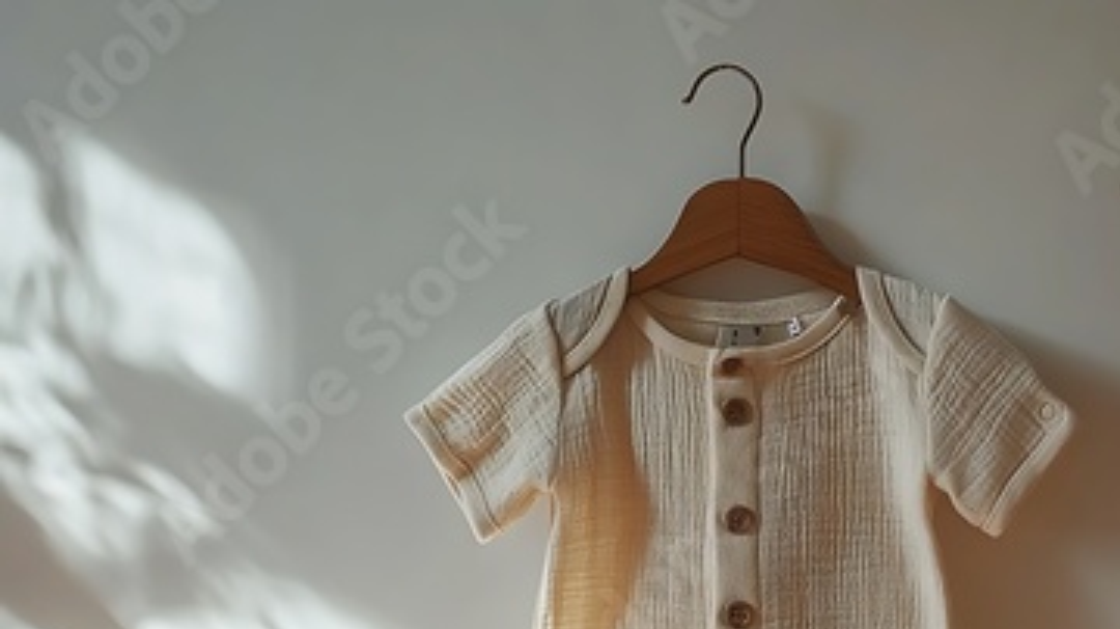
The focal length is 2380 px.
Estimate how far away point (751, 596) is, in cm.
143.5
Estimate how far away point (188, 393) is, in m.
1.551
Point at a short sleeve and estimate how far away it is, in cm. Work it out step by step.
Position in the image: (984, 418)
Endpoints: (953, 300), (1003, 530)
Span in pixels = sqrt((1003 - 953)^2 + (530 - 300)^2) = 235 px
Real span: about 13.9 cm
Distance from the camera = focal length * real span / span in pixels = 2380 * 13.9 / 235 = 140.8 cm
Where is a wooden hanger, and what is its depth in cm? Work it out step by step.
Position in the image: (745, 225)
Endpoints: (686, 203), (857, 278)
Span in pixels = sqrt((857 - 686)^2 + (278 - 203)^2) = 187 px
Real span: about 11.5 cm
Distance from the camera = focal length * real span / span in pixels = 2380 * 11.5 / 187 = 146.4 cm
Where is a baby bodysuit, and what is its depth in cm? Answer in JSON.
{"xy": [745, 562], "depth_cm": 143.6}
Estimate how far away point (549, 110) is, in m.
1.512
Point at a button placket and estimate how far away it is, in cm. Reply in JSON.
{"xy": [732, 586], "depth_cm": 143.5}
